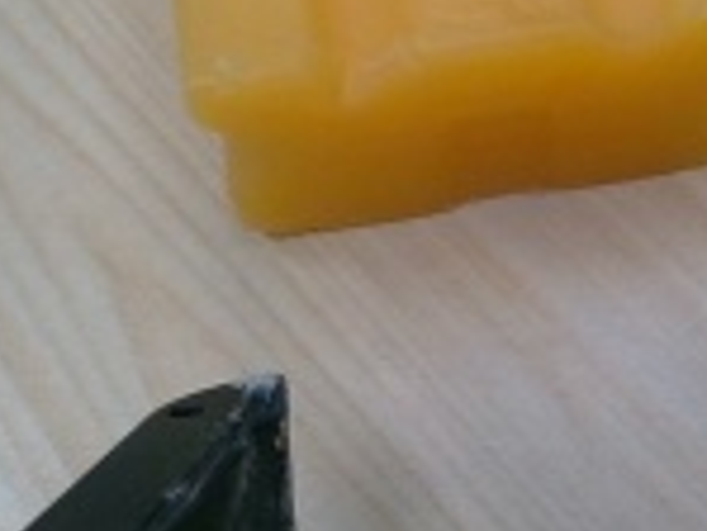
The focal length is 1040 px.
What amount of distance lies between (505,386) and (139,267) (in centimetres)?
5.2

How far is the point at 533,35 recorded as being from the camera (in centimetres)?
11.9

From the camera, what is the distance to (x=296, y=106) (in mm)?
121

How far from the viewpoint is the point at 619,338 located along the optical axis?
13.0 centimetres

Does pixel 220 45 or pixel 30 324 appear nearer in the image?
pixel 220 45

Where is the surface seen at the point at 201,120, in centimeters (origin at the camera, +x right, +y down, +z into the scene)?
(-1.6, -1.6, 12.3)

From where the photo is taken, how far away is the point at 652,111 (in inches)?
5.04

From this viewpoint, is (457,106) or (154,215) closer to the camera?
(457,106)

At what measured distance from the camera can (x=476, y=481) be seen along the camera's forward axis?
123mm

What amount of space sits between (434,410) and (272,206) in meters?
0.033

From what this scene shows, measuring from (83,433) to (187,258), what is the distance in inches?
1.06

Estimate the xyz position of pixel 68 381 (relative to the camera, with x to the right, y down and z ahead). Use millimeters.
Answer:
(-35, 15, 139)

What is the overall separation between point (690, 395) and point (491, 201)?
0.039 meters

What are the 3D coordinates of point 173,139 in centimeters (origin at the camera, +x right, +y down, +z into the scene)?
(-2.5, -1.8, 15.7)

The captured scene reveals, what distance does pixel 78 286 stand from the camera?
0.147 metres

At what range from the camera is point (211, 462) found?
7.8 cm

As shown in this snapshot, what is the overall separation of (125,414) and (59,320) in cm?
1.7

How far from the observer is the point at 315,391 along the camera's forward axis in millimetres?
133

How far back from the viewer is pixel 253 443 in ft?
0.276

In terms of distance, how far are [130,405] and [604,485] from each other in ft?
0.197
